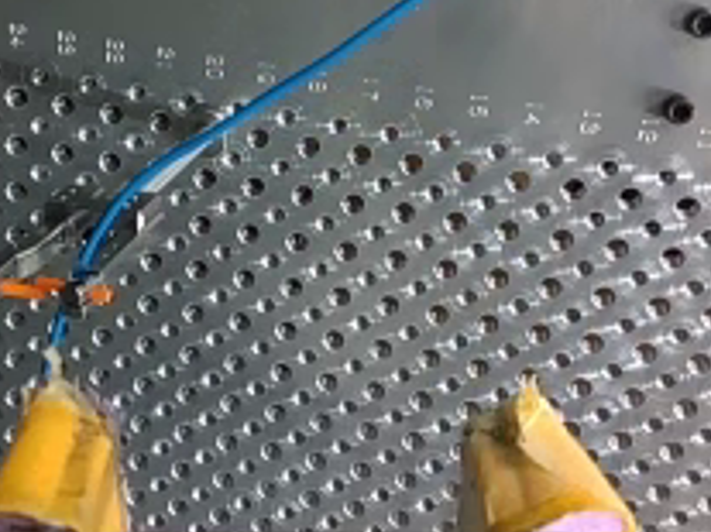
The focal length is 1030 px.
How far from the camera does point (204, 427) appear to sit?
45.1 cm

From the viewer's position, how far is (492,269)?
407 millimetres

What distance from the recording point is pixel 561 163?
387 mm

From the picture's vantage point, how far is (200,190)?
40.9cm

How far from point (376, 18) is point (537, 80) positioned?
6.2 cm

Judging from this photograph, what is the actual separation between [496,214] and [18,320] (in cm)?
21.4

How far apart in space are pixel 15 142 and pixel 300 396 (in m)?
0.159

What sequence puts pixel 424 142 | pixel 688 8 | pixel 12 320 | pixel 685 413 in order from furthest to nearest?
1. pixel 12 320
2. pixel 685 413
3. pixel 424 142
4. pixel 688 8

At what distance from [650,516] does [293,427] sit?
152 millimetres

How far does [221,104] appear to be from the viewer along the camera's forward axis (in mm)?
396

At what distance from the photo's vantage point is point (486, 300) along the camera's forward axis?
16.16 inches

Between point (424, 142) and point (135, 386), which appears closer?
point (424, 142)

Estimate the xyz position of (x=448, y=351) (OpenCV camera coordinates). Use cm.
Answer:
(3.7, 3.5, 42.1)

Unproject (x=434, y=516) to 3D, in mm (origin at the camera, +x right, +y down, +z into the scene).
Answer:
(34, 109, 452)

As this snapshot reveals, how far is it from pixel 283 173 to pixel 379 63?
57 millimetres

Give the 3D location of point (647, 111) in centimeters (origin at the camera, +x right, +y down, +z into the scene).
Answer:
(10.2, -5.4, 37.6)

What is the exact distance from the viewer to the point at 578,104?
0.378 m

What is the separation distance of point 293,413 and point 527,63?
0.573 ft

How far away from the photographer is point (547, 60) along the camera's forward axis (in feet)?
1.225

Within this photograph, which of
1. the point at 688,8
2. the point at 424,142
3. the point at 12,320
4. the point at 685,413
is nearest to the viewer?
the point at 688,8

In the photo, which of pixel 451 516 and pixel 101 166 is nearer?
pixel 101 166

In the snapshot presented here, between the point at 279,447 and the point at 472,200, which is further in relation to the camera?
the point at 279,447

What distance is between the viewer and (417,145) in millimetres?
391
